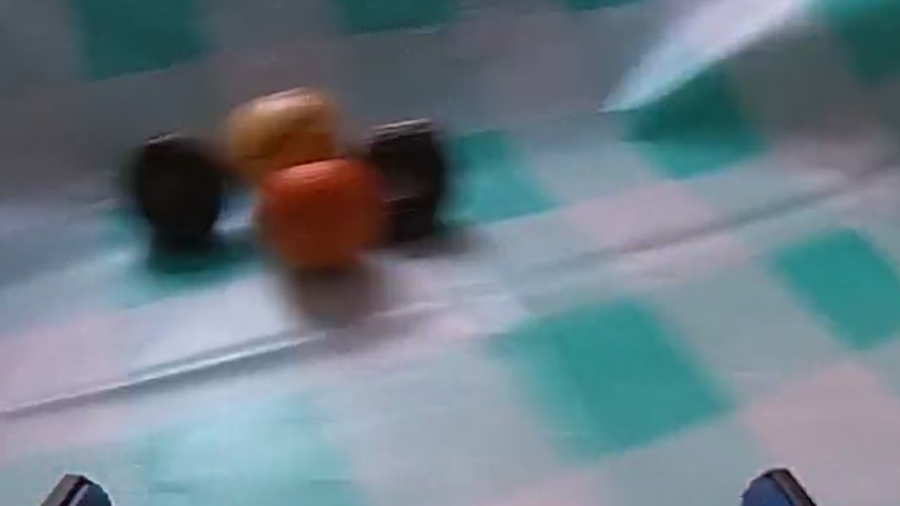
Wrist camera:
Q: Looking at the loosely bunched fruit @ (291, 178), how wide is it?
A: 1.7 in
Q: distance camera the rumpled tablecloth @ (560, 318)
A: 9.7 in
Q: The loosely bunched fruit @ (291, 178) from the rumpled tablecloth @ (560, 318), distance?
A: 3.8 in
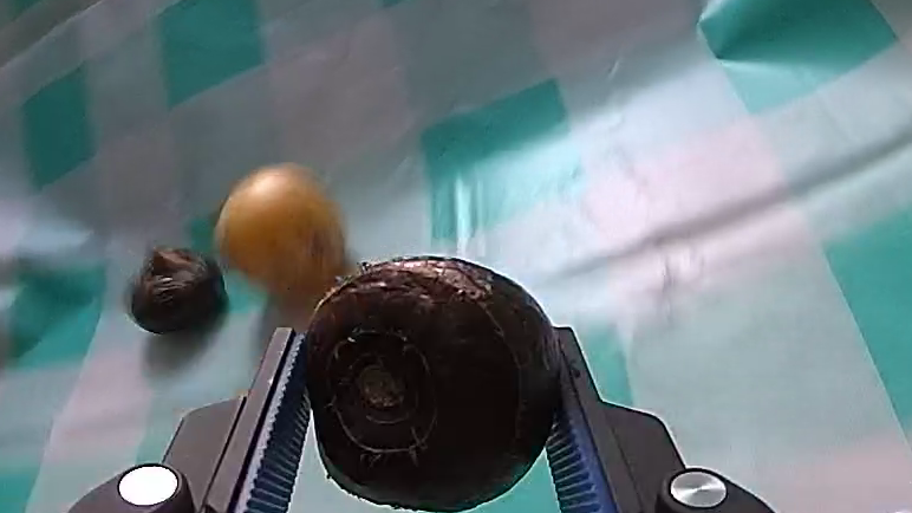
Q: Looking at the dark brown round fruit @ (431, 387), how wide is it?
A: 1.6 in
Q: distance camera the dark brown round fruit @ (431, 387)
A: 4.1 in
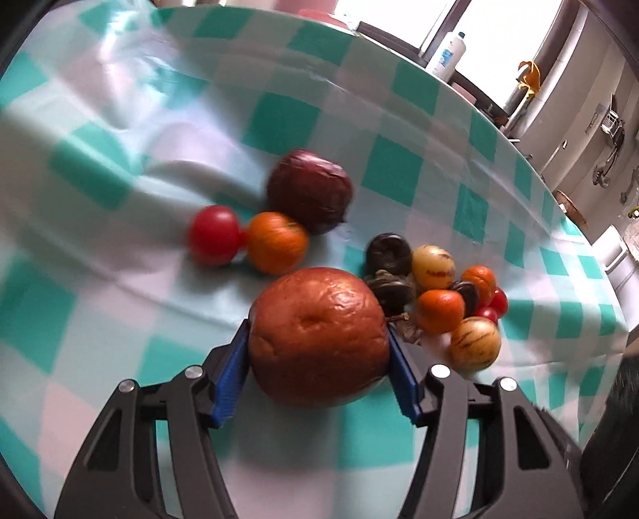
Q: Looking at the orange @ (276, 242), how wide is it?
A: 1.6 in
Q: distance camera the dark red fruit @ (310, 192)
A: 6.0 in
